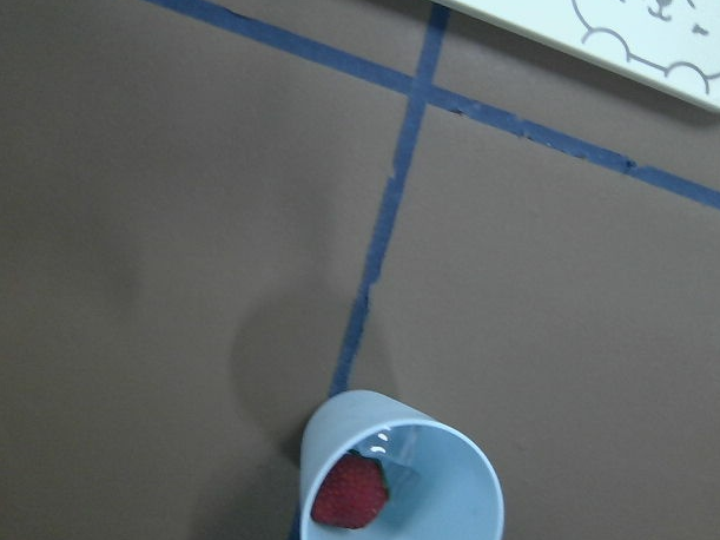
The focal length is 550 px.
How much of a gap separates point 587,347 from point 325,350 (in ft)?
0.485

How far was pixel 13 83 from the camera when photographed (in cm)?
24.1

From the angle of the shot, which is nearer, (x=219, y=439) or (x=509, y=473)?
(x=219, y=439)

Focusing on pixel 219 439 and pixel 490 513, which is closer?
pixel 490 513

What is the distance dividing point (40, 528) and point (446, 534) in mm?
186

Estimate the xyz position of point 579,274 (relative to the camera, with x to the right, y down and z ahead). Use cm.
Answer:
(12.1, 0.2, 30.4)

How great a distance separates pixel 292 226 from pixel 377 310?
0.199ft

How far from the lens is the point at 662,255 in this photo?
12.40 inches

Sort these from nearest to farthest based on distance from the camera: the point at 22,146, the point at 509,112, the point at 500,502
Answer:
the point at 500,502 → the point at 22,146 → the point at 509,112

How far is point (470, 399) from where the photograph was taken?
0.963 ft

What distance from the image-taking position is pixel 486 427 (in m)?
0.296

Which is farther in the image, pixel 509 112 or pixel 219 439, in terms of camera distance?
pixel 509 112

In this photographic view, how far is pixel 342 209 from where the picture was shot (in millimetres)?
275

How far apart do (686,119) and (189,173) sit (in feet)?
0.906

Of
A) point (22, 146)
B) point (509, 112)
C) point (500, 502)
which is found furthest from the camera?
point (509, 112)

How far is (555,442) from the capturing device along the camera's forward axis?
1.003 ft

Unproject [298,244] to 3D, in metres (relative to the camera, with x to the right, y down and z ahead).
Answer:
(-0.030, -0.013, 0.271)

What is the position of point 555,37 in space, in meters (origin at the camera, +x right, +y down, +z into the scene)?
(0.101, -0.121, 0.285)

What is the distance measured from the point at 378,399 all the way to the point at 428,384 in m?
0.043

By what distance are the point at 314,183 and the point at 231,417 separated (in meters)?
0.122

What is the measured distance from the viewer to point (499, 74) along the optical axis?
289 mm

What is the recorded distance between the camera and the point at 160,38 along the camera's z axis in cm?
25.3

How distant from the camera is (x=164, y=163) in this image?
0.256m
